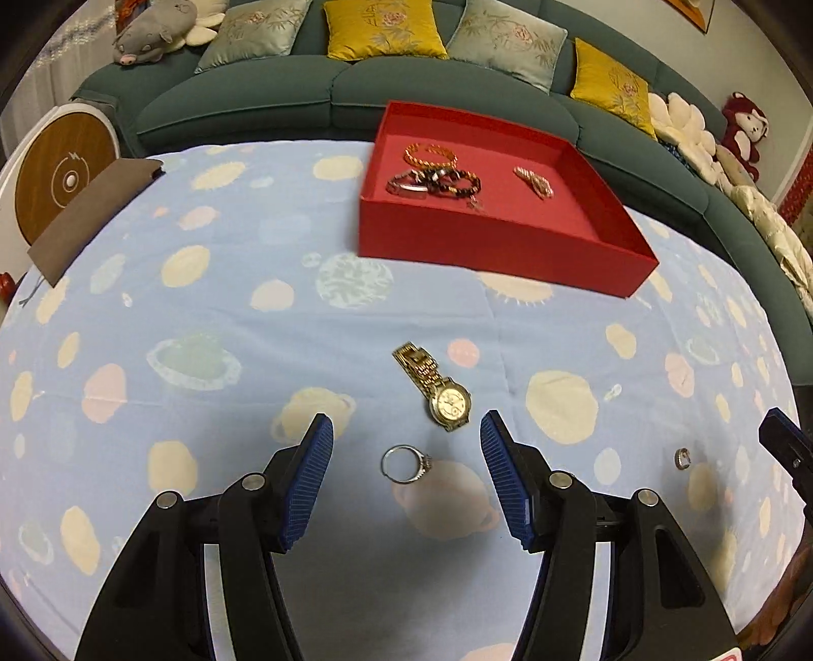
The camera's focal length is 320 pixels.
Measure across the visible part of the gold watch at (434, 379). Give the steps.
True size ~ 5.5 cm
Opposite edges: (411, 342), (463, 424)
Size in the image = sqrt((463 - 411)**2 + (424 - 342)**2) = 97 px
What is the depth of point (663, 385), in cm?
19.3
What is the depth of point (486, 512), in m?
0.138
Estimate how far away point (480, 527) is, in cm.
13.4
